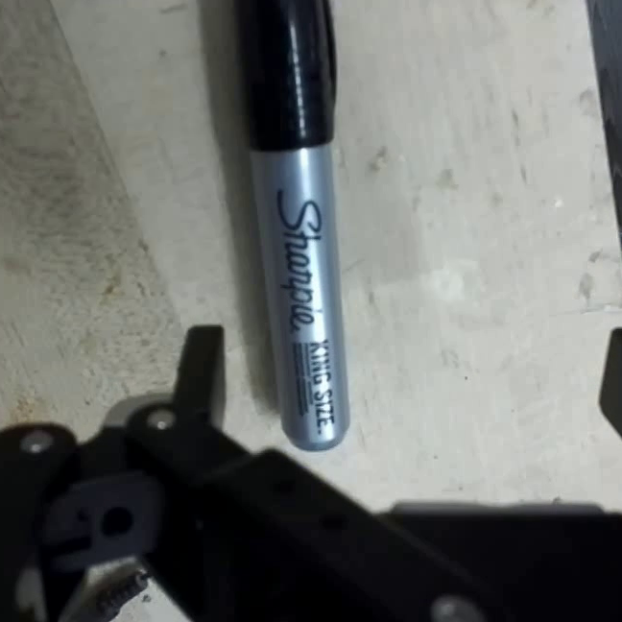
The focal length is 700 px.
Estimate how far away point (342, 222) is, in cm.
20.4
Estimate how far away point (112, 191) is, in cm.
19.2
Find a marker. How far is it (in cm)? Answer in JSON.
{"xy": [286, 42], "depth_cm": 16.8}
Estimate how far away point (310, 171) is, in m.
0.178
